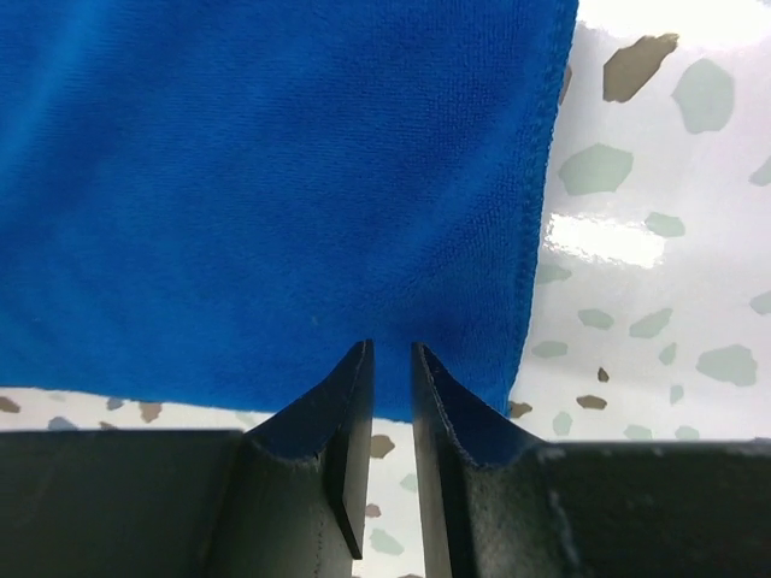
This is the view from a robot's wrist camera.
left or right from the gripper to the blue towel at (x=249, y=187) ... Left.
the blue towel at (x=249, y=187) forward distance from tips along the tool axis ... 44 millimeters.
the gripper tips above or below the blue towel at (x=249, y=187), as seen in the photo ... Below.
